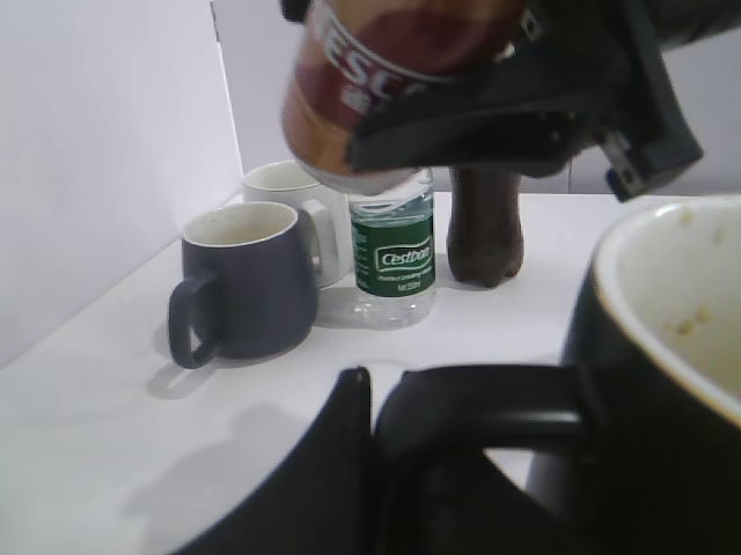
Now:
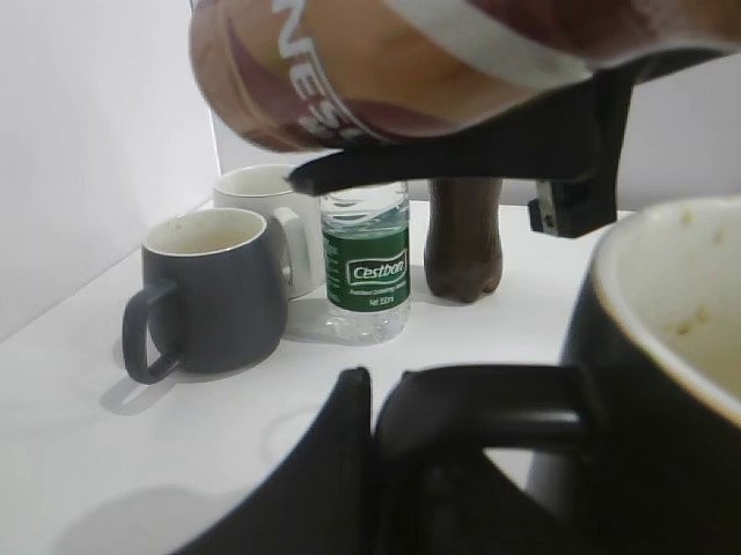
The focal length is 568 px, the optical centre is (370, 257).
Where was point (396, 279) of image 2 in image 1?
[422, 264]
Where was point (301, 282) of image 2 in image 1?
[330, 271]
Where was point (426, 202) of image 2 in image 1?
[448, 192]
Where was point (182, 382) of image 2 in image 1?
[222, 367]
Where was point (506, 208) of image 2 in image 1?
[525, 195]
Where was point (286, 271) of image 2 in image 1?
[315, 260]
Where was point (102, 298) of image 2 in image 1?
[140, 291]
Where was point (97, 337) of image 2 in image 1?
[139, 327]
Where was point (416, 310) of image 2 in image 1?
[440, 295]
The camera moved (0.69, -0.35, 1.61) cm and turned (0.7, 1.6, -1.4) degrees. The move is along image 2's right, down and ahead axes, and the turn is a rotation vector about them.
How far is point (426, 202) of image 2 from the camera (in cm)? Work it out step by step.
Match in image 1: (448, 192)
Lens distortion: small
With the camera's turn undone = (448, 192) rotated by (-0.7, -1.6, 1.4) degrees = (433, 201)
Parallax in x = 433 - 426 = 7 px, too small to triangulate
Depth: about 63.1 cm
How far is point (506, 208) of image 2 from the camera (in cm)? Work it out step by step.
Match in image 1: (525, 195)
Lens distortion: small
With the camera's turn undone = (525, 195) rotated by (-0.7, -1.6, 1.4) degrees = (509, 206)
Parallax in x = 509 - 506 = 3 px, too small to triangulate
Depth: about 61.1 cm
